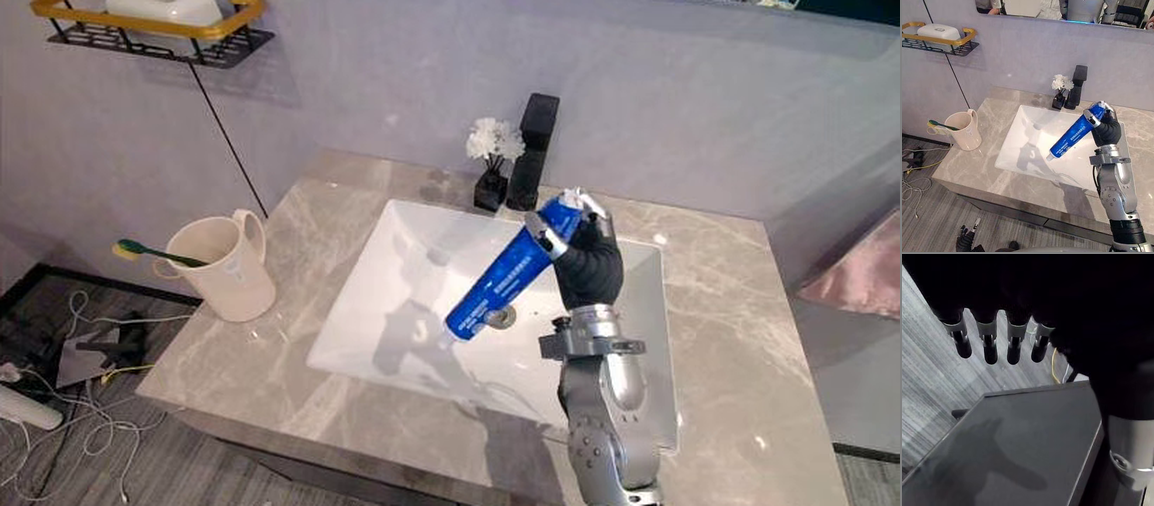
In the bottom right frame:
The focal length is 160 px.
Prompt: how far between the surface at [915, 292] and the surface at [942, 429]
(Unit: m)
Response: I'd say 0.527 meters.

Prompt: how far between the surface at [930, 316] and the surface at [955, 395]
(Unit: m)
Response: I'd say 0.325 meters.

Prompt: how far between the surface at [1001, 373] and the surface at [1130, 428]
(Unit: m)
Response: I'd say 0.757 meters.

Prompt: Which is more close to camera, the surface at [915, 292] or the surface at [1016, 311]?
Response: Looks like the surface at [1016, 311].

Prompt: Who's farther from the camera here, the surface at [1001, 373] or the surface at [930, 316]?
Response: It's the surface at [1001, 373].

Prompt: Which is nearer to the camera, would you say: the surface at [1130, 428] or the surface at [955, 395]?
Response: That would be the surface at [1130, 428].

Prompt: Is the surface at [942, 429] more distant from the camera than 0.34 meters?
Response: yes

